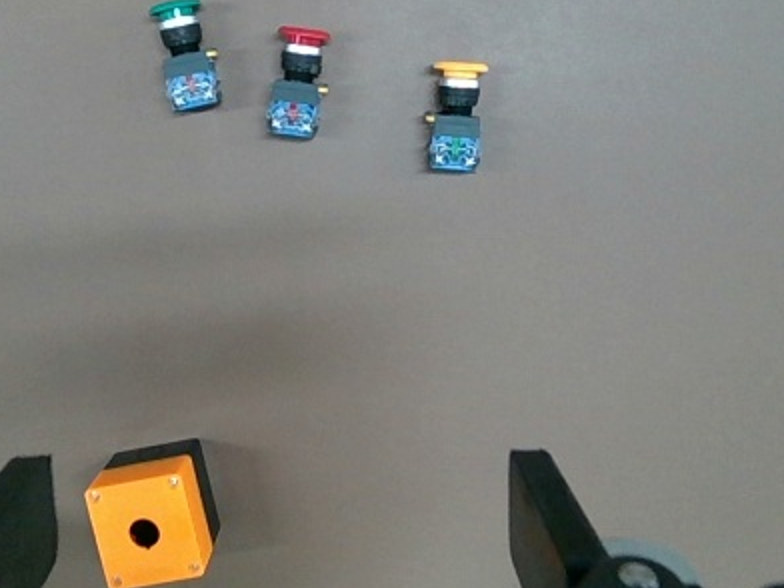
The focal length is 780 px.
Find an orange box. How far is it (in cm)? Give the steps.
Location: (151, 515)
Opposite edges: (136, 453), (169, 583)
Size in the image = √((169 - 136)² + (583 - 453)²) = 134 px
Real size ≈ 9.5 cm
Depth = focal length × real size / size in the image = 780 × 9.5 / 134 = 55.3 cm
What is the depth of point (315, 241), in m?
0.586
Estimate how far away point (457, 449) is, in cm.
59.7
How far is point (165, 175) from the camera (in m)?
0.587
